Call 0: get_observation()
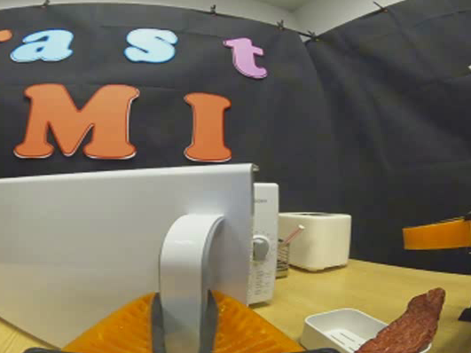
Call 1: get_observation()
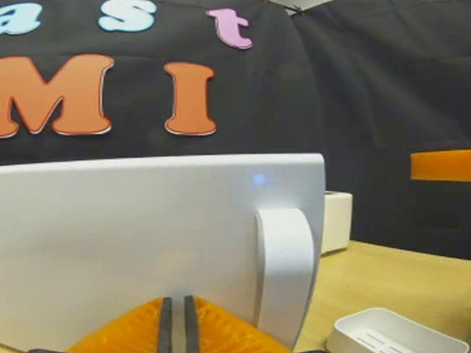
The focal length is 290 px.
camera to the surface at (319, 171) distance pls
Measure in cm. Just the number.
15.4
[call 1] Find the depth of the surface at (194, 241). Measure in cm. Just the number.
14.3
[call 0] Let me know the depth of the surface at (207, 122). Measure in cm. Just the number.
103.3
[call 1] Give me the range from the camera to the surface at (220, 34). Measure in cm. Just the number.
103.1
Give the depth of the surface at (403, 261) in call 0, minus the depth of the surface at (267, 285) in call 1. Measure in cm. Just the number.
69.7
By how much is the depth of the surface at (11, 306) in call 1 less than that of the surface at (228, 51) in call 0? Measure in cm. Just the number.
101.7
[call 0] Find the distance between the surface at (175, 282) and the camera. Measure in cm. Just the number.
12.1
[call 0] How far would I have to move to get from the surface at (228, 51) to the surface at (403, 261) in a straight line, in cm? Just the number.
117.2
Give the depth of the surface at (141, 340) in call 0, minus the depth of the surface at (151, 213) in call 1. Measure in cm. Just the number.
-5.5
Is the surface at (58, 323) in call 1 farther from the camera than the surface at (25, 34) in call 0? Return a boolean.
False
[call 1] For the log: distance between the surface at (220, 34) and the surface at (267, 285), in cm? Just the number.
115.5
